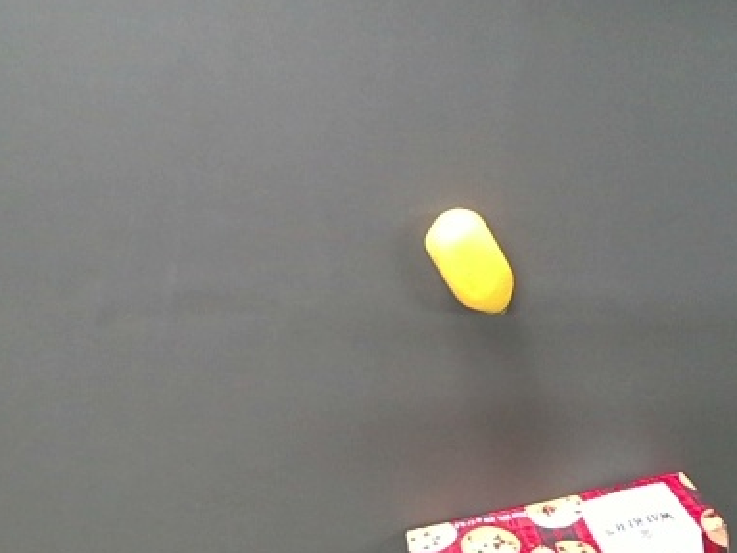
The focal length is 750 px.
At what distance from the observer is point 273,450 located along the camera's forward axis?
1.999 feet

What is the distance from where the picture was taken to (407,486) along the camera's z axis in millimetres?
616

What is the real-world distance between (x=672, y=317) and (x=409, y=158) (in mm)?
246

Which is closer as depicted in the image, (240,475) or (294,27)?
(294,27)

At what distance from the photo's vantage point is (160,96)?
1.849 ft

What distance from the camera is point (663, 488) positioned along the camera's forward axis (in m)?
0.593

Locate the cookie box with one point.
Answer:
(570, 552)

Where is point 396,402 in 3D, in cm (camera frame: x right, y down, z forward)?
(2.3, 10.3, 60.6)

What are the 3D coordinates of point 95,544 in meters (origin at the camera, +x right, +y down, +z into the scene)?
(-0.236, 0.231, 0.621)

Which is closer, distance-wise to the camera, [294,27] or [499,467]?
[294,27]

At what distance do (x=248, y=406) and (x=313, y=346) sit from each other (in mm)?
74

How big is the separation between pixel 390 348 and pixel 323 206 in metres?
0.125

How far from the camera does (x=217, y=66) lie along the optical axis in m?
0.560

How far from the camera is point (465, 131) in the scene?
573mm

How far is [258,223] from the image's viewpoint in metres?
0.581

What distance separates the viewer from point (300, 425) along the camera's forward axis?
60.7cm

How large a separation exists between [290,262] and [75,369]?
0.197 metres
